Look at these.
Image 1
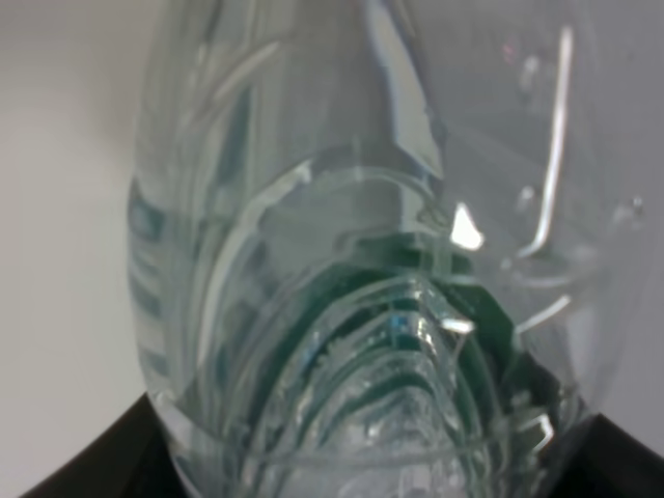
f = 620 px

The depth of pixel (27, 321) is 21 cm.
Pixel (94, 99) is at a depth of 21 cm.
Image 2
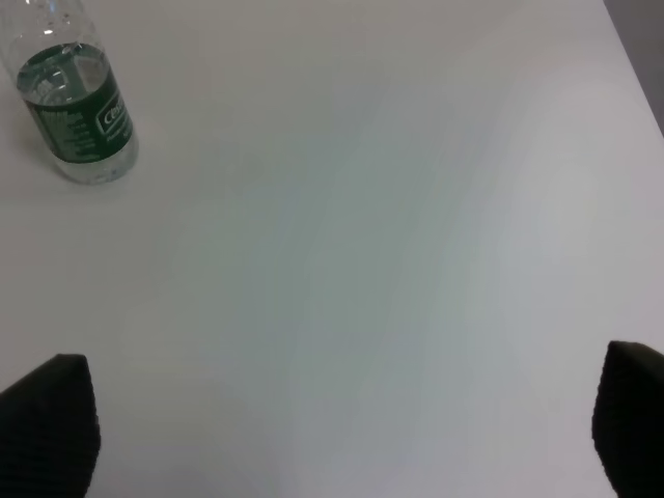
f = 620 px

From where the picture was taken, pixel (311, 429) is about 34 cm away.
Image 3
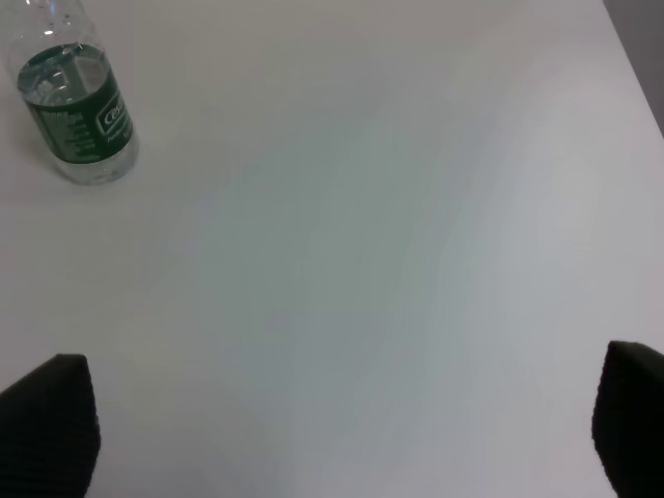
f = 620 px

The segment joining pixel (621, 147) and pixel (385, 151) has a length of 18 cm.
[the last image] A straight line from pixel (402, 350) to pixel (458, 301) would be 5 cm long.
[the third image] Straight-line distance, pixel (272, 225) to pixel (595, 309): 21 cm.
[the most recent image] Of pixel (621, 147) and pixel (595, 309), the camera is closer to pixel (595, 309).
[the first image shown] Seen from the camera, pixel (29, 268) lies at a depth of 20 cm.
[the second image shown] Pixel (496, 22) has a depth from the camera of 56 cm.
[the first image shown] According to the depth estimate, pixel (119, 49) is 21 cm from the camera.
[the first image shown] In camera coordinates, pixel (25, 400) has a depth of 22 cm.
